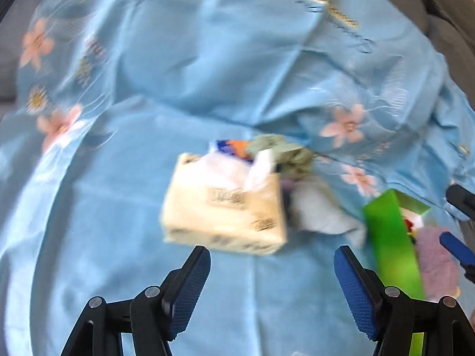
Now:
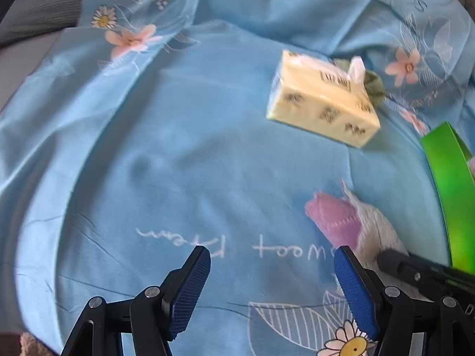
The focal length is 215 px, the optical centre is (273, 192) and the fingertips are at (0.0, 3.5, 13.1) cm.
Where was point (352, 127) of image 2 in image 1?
[251, 246]
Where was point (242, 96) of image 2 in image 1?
[146, 212]
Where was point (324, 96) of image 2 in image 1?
[209, 226]
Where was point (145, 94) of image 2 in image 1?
[63, 217]
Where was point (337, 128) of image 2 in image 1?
[235, 247]
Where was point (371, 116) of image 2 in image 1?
[273, 232]
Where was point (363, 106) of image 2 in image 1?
[263, 222]
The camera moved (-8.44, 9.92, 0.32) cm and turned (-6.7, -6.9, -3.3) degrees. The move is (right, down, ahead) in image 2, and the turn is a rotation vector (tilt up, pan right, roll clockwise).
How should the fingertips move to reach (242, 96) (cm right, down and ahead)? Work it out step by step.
Same point in image 1: (146, 212)
Lens distortion: too large to triangulate
Depth ≈ 22.5 cm
Right of the camera ≈ -3.4 cm
Down from the camera ≈ -10.9 cm
Offset = (right, down, depth) - fingertips = (-3.4, -10.9, 22.5) - (0.0, 3.5, 13.1) = (-3.4, -14.4, 9.4) cm
If I closed now, would that point be between the fingertips? no
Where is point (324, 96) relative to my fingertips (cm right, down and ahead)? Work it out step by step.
Same point in image 1: (209, 226)
Lens distortion: too large to triangulate
Depth ≈ 19.2 cm
Right of the camera ≈ 5.1 cm
Down from the camera ≈ -9.4 cm
Offset = (right, down, depth) - fingertips = (5.1, -9.4, 19.2) - (0.0, 3.5, 13.1) = (5.1, -12.9, 6.1) cm
If I closed now, would that point be between the fingertips? no
